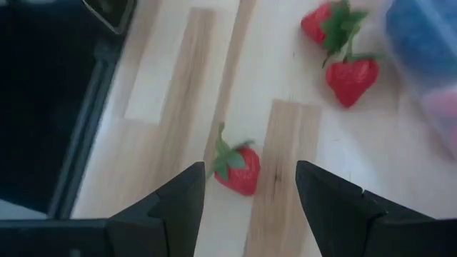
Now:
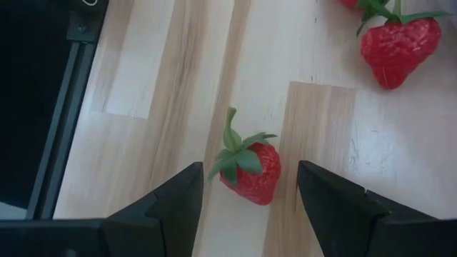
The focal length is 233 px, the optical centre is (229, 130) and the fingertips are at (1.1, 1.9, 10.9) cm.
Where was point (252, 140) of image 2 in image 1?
[239, 145]
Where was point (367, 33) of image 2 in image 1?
[329, 67]
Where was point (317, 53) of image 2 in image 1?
[294, 78]
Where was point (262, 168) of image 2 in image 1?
[246, 166]
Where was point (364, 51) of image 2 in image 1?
[327, 80]
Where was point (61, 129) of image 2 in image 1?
[84, 133]
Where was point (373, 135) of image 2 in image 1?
[335, 143]
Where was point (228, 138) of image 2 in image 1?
[219, 145]
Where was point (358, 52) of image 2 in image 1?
[323, 79]
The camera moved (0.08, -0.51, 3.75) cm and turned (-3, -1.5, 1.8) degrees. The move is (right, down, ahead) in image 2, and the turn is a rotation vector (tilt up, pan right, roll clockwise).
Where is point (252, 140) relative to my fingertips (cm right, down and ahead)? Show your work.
Same point in image 1: (239, 145)
Lens distortion: small, but the point shifts too little to triangulate reliably
Estimated depth ~ 13.1 cm
Right of the camera = (x - centre x) * depth / focal length = (252 - 229) * 13.1 / 233 = 1.3 cm
Down from the camera = (y - centre y) * depth / focal length = (140 - 130) * 13.1 / 233 = 0.6 cm
From the fingertips = (right, down, depth) - fingertips = (1.3, 0.6, 13.1) - (1.1, 1.9, 10.9) = (0.2, -1.3, 2.2) cm
Between the fingers? no
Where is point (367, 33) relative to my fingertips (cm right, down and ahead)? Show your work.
Same point in image 1: (329, 67)
Lens distortion: small
Corrected for the turn = (329, 67) rotated by (3, 1.5, -1.8) degrees = (336, 50)
Disparity in x = 336 - 367 = -31 px
Pixels from centre = 336 - 229 = 107 px
Depth = (focal length * move right - pixels from centre * move ahead) / disparity = (233 * 0.08 - 107 * 3.75) / (-31) = (18.64 - 401.25) / (-31) = -382.61 / (-31) = 12.3 cm
Right of the camera = (x - centre x) * depth / focal length = (367 - 229) * 12.3 / 233 = 7.3 cm
Down from the camera = (y - centre y) * depth / focal length = (33 - 130) * 12.3 / 233 = -5.1 cm
From the fingertips = (right, down, depth) - fingertips = (7.3, -5.1, 12.3) - (1.1, 1.9, 10.9) = (6.2, -7.0, 1.4) cm
Between the fingers? no
